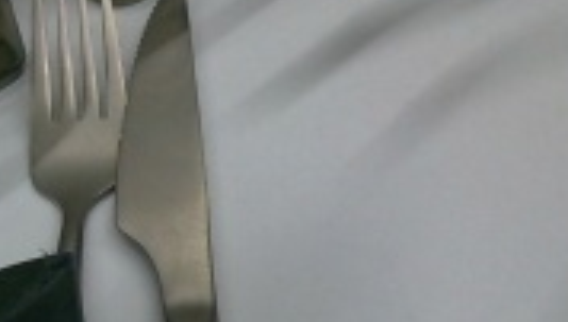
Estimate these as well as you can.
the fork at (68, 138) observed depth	18.3 cm
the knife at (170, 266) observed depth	15.4 cm
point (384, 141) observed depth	19.0 cm
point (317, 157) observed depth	18.6 cm
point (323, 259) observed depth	16.2 cm
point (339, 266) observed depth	16.0 cm
